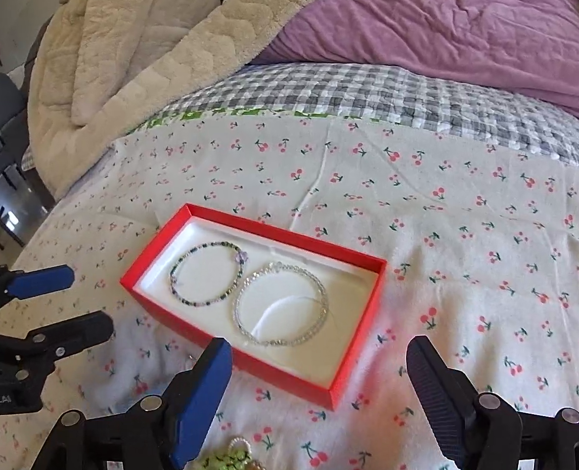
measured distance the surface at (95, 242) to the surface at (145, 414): 13.5 in.
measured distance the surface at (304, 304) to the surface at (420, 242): 4.6 in.
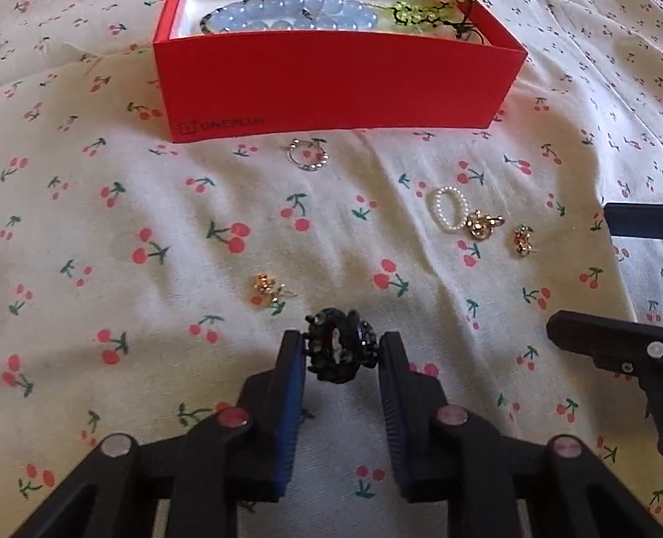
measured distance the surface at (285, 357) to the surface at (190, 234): 2.8 in.
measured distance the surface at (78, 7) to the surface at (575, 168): 14.3 in.
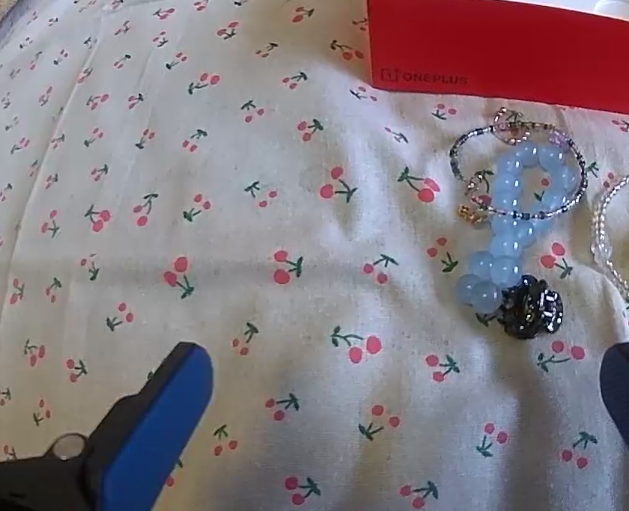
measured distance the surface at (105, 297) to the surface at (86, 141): 4.0 in.
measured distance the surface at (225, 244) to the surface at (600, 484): 6.7 in.
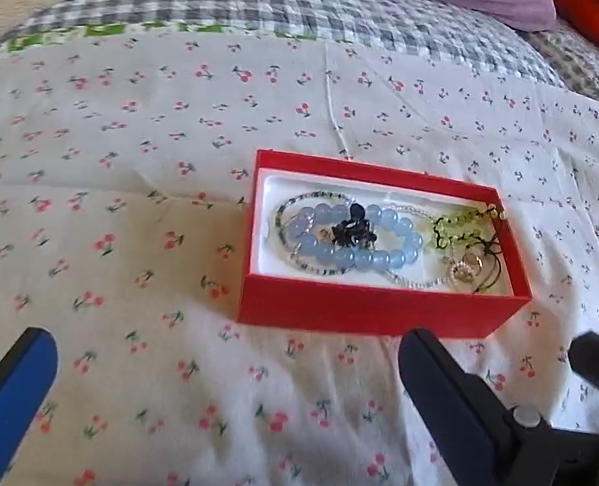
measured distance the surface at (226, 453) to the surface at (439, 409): 5.4 in.
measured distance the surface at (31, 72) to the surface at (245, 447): 14.8 in.
